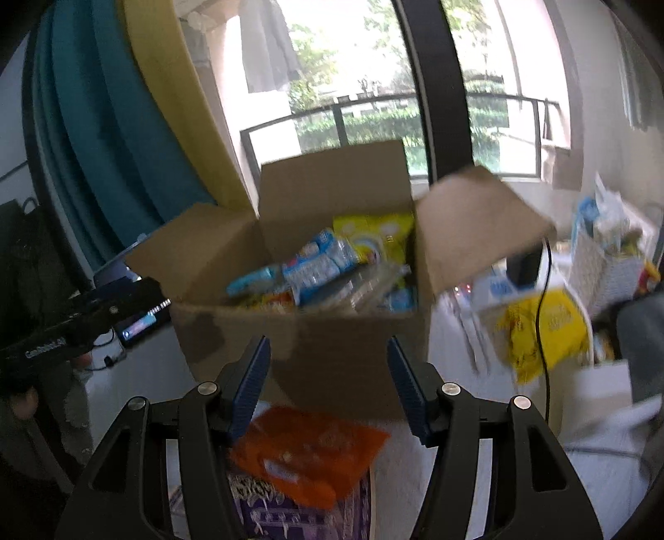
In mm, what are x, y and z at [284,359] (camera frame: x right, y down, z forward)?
(-38, 76, 211)

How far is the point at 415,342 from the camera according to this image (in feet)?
0.58

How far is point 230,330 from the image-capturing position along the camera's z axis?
221 millimetres

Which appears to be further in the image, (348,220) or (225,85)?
(225,85)

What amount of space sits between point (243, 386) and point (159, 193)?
0.47 meters

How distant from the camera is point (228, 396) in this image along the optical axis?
2.81 inches

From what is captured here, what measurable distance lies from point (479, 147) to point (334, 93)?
3.672 feet

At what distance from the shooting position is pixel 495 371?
21.9 centimetres

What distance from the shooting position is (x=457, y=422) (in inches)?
2.23

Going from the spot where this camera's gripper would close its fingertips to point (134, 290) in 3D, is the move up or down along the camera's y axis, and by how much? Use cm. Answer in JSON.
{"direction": "up", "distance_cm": 2.5}

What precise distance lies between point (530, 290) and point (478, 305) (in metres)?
0.09

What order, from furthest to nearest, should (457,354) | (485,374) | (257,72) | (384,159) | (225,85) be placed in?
(225,85), (257,72), (384,159), (457,354), (485,374)

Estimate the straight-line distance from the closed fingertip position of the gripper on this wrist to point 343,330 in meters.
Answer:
0.06

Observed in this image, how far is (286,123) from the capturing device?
1.68m

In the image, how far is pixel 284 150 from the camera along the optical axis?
181.5 centimetres

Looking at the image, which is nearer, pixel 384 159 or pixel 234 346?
pixel 234 346

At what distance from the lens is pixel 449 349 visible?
279mm

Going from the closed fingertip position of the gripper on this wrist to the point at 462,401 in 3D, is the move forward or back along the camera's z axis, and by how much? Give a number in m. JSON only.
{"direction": "back", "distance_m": 0.065}

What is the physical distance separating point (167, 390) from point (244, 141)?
199.0cm

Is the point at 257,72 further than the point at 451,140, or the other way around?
the point at 257,72

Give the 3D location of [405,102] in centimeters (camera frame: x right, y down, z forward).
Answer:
(52.2, -114.6, 140.0)

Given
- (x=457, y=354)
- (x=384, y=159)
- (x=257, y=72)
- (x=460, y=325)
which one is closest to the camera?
(x=457, y=354)

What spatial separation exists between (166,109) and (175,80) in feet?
0.17

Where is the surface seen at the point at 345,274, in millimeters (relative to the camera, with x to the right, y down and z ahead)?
(21, 3, 306)

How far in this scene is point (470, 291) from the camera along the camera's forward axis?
0.977 feet

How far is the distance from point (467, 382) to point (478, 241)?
0.521ft

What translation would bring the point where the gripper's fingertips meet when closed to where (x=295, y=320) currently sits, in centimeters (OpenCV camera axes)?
(-2.6, 0.1, 6.8)
